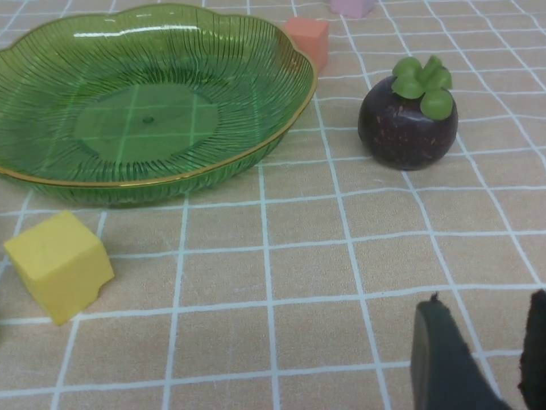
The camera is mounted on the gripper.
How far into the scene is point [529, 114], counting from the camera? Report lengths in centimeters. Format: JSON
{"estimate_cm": 39.0}
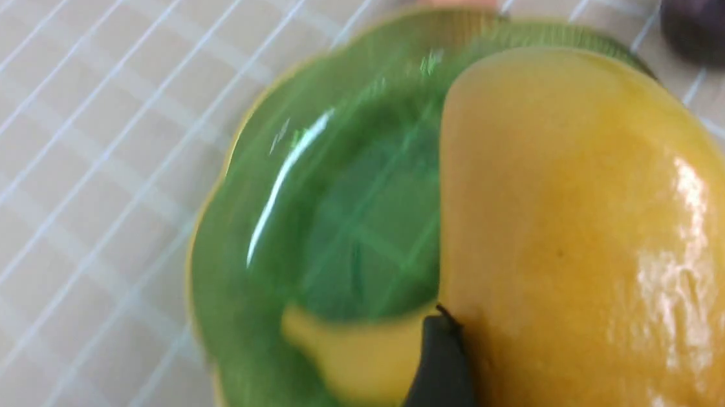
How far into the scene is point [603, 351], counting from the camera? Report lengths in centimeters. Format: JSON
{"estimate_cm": 8.8}
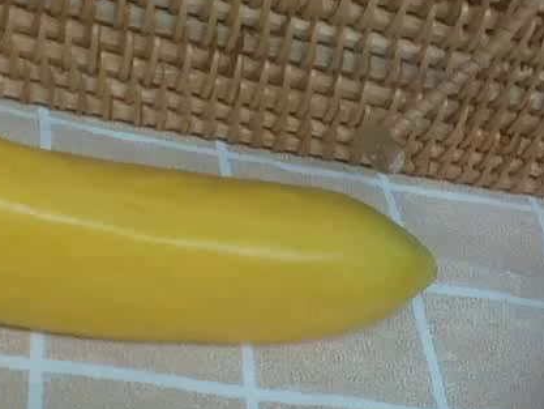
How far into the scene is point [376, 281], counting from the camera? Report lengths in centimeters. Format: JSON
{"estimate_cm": 26.5}
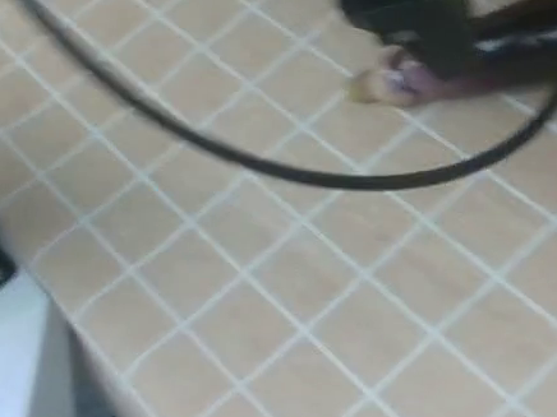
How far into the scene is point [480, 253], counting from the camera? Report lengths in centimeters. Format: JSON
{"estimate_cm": 53.2}
